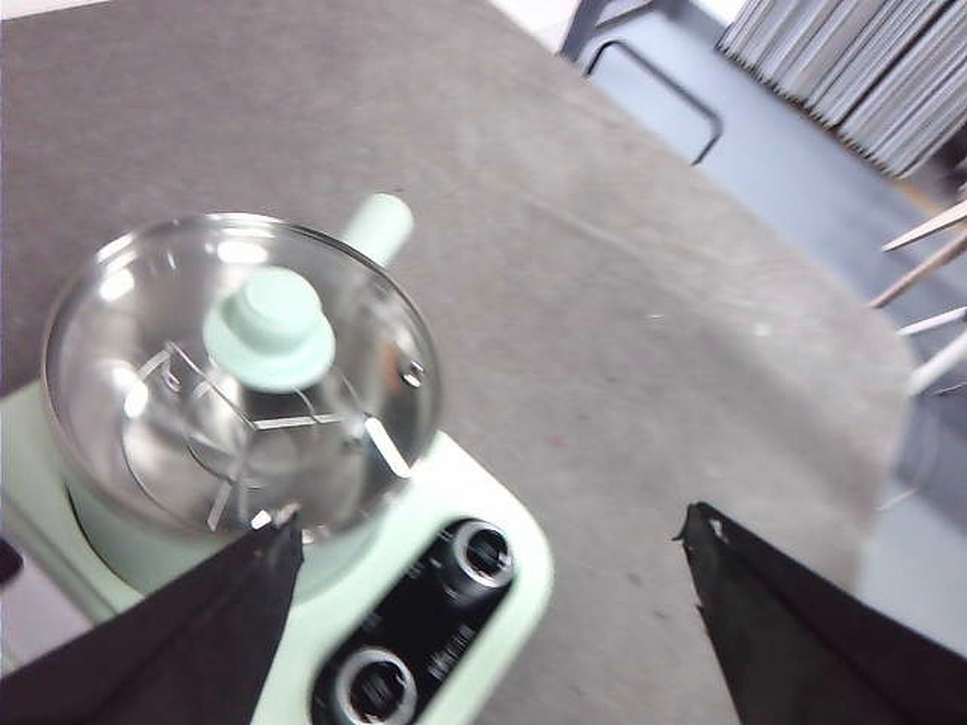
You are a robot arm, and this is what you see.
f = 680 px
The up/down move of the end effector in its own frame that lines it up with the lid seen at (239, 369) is 2.4cm down.
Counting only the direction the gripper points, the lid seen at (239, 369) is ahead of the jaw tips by 14.1cm.
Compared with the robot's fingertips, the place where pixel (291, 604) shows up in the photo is lower.
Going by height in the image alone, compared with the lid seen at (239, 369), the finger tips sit lower.
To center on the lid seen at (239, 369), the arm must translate left.
